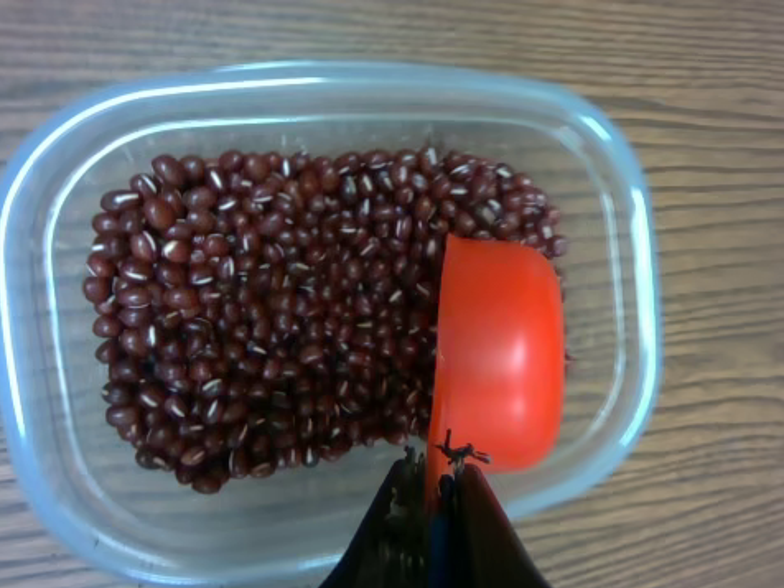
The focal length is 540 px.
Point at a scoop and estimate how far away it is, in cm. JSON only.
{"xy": [499, 326], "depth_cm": 12.2}
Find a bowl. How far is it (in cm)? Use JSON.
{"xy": [259, 534], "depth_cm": 19.0}
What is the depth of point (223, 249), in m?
0.137
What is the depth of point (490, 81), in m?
0.133
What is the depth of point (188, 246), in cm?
13.4
